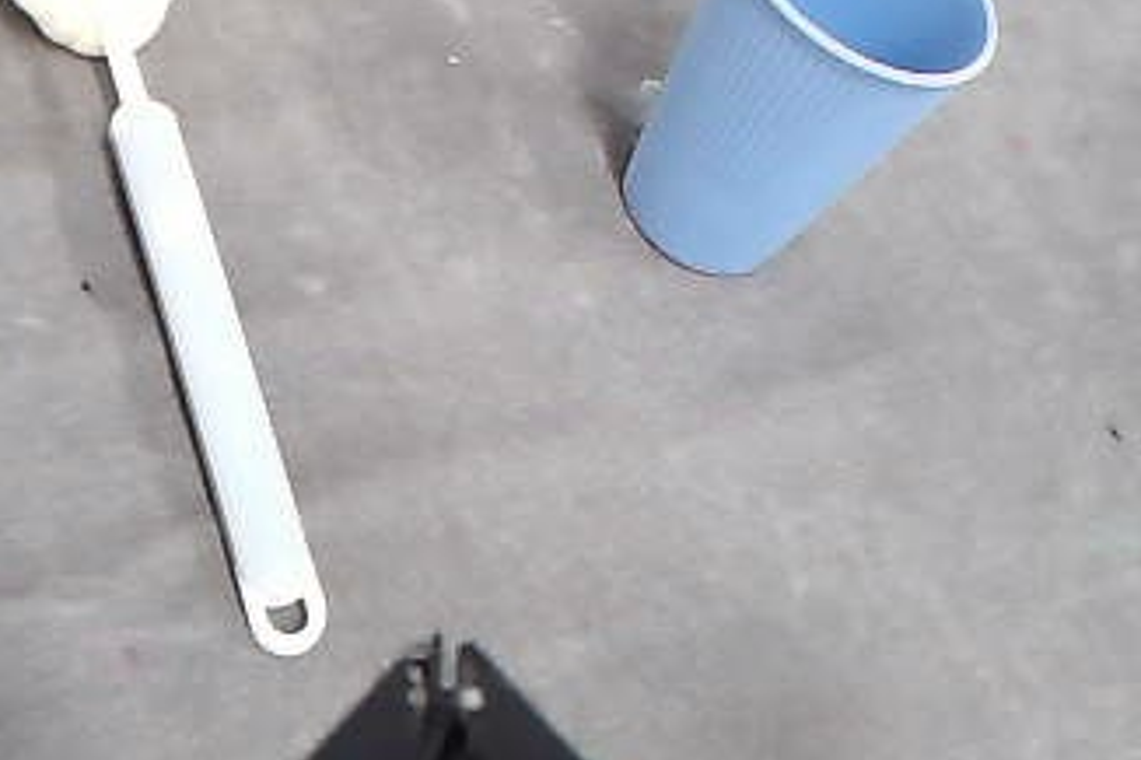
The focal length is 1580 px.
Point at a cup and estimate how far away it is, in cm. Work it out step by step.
Pixel: (785, 92)
Edges: (683, 34), (904, 132)
Span in pixels = √((904 - 683)² + (132 - 34)²) = 242 px
True span ≈ 6.6 cm
Distance from the camera = focal length · true span / span in pixels = 1580 · 6.6 / 242 = 43.1 cm
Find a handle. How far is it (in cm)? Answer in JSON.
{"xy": [281, 586], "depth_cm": 39.5}
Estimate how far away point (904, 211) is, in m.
0.571
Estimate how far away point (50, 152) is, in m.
0.455
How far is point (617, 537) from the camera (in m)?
0.448
